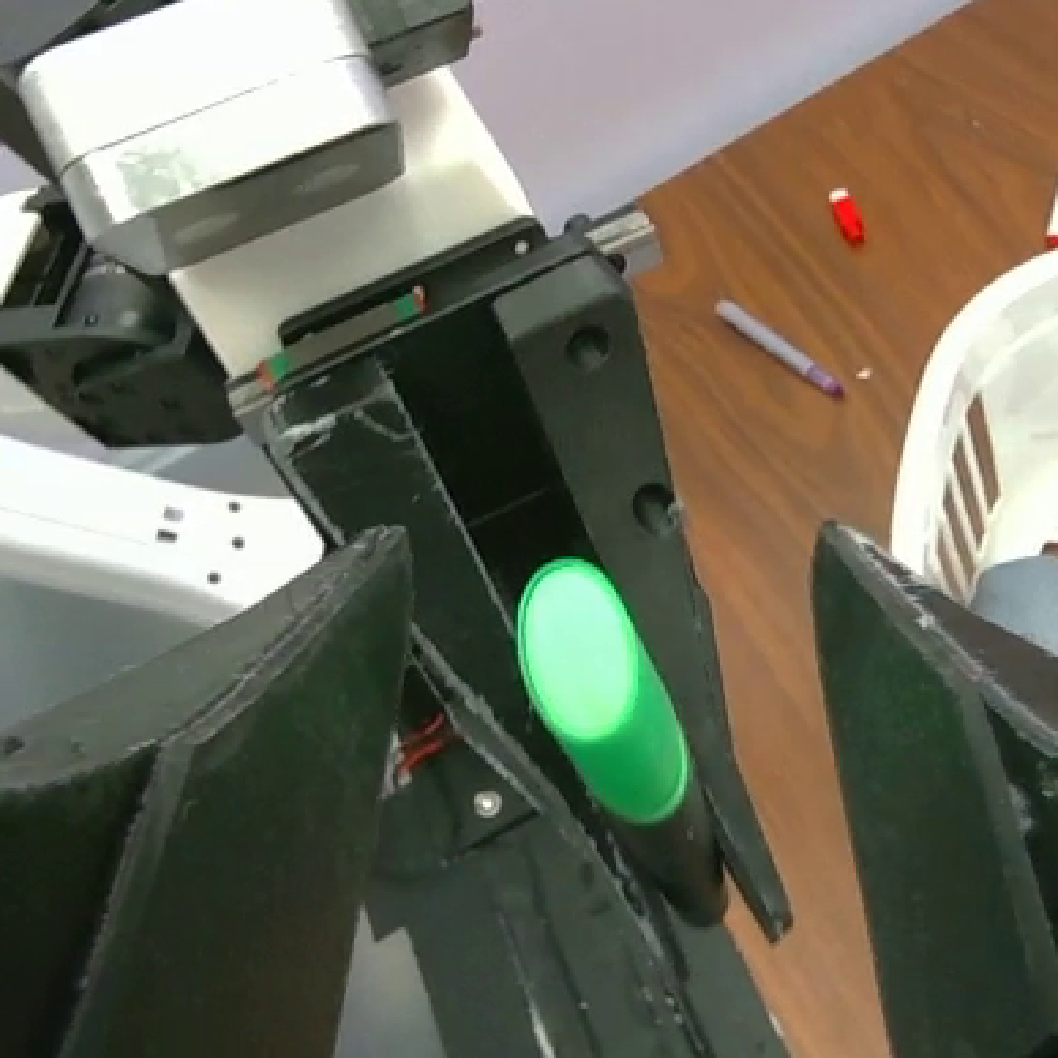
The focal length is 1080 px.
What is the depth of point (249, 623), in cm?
10.6
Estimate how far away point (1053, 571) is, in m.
0.49
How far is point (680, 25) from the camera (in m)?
0.73
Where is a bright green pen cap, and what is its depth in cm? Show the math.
Pixel: (598, 691)
Edge pixels: (544, 722), (652, 668)
Span in pixels = √((652 − 544)² + (722 − 668)²) = 121 px
Physical span ≈ 1.5 cm
Depth = focal length × physical span ÷ span in pixels = 1080 × 1.5 ÷ 121 = 13.4 cm
